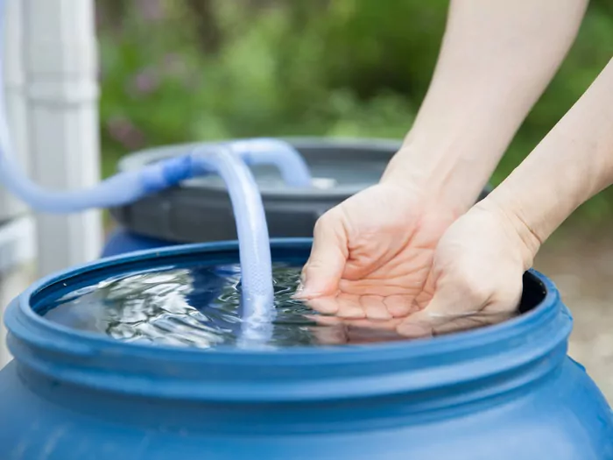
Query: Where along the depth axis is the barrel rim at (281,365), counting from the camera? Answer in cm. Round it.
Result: around 87 cm
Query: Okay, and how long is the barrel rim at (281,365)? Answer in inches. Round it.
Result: around 15 in
